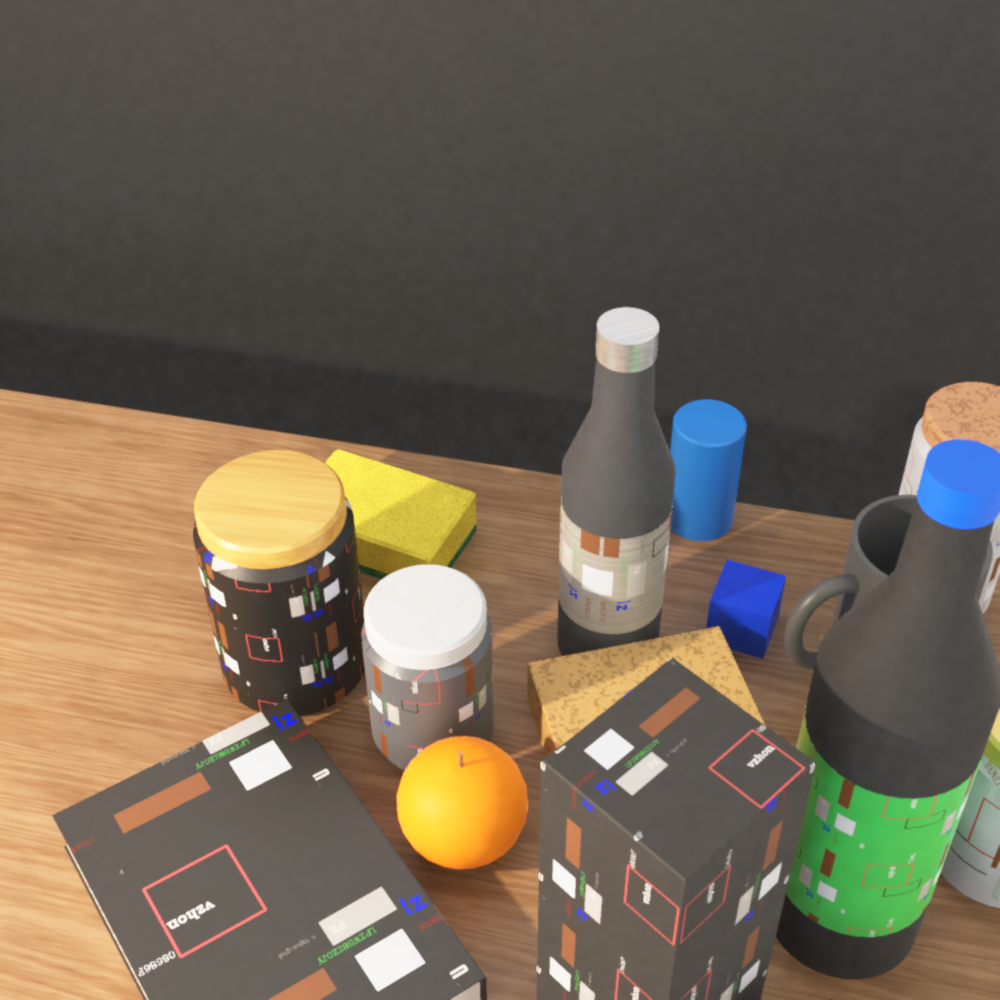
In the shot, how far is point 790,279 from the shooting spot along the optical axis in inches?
47.39

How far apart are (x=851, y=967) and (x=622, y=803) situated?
0.760 ft

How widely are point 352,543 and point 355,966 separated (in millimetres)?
215

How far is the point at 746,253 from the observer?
3.927 ft

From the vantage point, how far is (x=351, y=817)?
0.74m

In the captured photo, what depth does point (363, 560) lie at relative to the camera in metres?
0.90

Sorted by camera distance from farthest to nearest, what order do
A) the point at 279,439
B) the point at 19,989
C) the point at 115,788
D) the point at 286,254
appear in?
the point at 286,254
the point at 279,439
the point at 115,788
the point at 19,989

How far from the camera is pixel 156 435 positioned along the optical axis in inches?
39.49

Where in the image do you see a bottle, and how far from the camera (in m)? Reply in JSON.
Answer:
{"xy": [897, 731], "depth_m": 0.578}

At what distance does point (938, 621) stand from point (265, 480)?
364 millimetres

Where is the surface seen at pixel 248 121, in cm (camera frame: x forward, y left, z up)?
(122.3, 21.1, 31.8)

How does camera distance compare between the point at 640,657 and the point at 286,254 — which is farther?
the point at 286,254

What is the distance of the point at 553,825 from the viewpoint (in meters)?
0.57

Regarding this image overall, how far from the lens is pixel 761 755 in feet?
1.81

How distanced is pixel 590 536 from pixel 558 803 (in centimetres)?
23.2

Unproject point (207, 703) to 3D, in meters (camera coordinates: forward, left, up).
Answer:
(0.833, 0.167, -0.116)

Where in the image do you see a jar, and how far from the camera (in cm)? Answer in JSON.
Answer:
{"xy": [281, 580], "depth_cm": 74.3}

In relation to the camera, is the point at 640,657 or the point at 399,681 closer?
the point at 399,681

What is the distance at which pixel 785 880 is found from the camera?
0.60m
